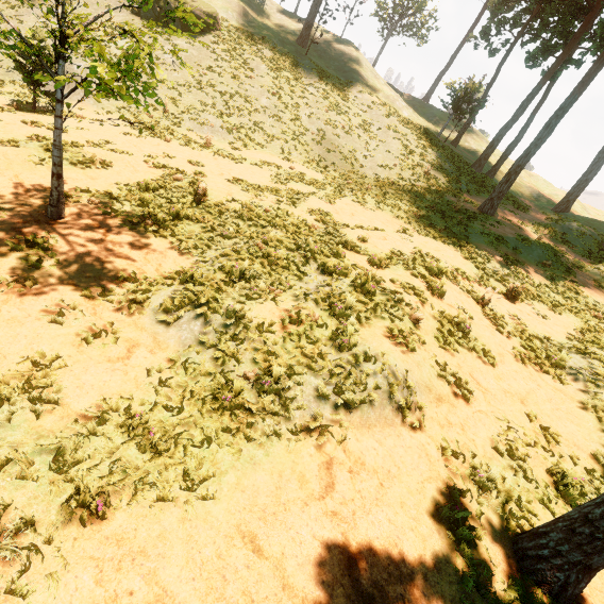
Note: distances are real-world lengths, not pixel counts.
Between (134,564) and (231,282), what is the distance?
608 cm

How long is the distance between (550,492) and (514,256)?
14.6 meters

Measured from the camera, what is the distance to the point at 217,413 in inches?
235

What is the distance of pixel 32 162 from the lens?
37.6 ft

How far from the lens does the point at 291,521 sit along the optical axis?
15.6 ft

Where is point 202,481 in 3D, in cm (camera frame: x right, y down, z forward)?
(-140, 249, 484)

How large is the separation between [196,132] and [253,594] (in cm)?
2312

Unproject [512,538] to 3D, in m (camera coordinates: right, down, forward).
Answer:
(3.36, 3.77, 5.74)

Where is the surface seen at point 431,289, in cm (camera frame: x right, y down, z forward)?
(418, -43, 1117)

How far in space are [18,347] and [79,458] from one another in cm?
272

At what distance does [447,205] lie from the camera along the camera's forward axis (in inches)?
877

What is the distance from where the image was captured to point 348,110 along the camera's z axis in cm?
2844

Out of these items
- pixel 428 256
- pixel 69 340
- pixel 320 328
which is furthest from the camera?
pixel 428 256

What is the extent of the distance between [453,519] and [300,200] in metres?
13.4

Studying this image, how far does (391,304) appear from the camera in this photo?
927 cm

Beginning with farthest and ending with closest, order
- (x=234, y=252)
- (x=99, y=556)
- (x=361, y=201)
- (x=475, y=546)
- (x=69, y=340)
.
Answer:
(x=361, y=201) → (x=234, y=252) → (x=69, y=340) → (x=475, y=546) → (x=99, y=556)

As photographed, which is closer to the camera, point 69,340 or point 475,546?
point 475,546

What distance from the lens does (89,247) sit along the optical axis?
9.12 meters

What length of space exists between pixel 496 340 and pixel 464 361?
8.22 ft

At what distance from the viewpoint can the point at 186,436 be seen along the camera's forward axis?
5.36 metres

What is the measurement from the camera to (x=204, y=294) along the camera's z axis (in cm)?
800

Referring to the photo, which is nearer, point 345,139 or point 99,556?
point 99,556

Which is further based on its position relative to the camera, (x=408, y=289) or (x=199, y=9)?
(x=199, y=9)
